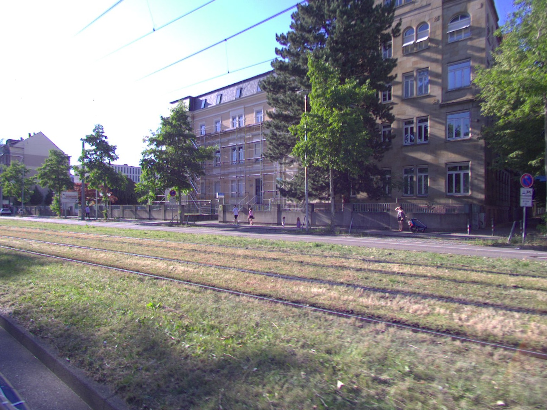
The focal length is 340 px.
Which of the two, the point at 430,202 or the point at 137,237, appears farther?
the point at 430,202

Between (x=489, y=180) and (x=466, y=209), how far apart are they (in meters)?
8.61

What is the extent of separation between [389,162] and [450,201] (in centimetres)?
609

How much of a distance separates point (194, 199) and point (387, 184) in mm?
27270

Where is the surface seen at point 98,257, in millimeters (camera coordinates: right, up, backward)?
(-4621, -1343, -8819)

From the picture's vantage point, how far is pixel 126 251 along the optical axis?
1014 centimetres

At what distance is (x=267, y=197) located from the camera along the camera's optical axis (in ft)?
136

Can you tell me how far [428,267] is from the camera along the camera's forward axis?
7.68m

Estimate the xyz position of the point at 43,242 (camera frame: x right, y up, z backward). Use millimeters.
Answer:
(-9020, -1424, -13054)

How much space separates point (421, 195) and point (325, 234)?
1370cm

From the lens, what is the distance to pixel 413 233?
2102 cm

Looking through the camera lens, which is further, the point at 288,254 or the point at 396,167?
the point at 396,167

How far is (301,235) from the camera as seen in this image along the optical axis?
21404 mm

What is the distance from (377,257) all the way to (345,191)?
17.0m

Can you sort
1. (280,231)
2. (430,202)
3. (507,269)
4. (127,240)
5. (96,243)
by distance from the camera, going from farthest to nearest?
(430,202)
(280,231)
(127,240)
(96,243)
(507,269)

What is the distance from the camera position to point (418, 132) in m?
30.4

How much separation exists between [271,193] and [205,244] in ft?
92.7

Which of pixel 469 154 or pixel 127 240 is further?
pixel 469 154

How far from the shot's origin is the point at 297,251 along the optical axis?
35.7ft

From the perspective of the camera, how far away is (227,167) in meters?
45.9

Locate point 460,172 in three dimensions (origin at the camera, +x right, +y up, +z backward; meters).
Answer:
(15.11, 2.54, -28.20)

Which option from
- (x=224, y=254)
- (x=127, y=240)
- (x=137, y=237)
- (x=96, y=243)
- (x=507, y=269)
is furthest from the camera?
(x=137, y=237)

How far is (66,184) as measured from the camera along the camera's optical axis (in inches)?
1985
